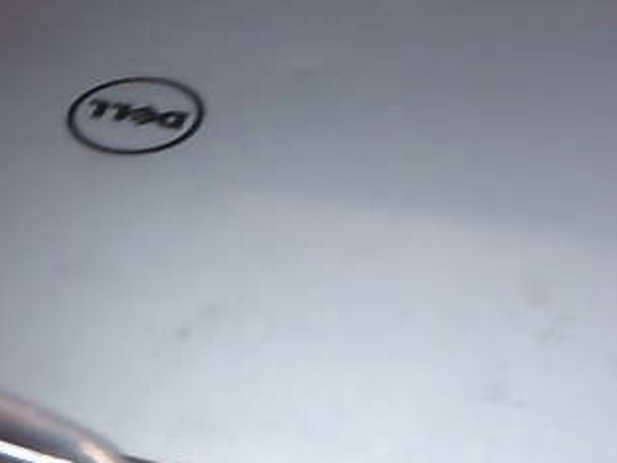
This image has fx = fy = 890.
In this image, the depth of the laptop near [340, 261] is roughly 0.21 m.
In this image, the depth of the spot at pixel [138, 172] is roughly 0.24 m.
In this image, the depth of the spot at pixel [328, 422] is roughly 0.18 m.
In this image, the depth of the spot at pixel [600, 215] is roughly 0.23 m.
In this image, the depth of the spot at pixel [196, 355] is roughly 0.19 m.
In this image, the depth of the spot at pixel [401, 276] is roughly 0.21 m.
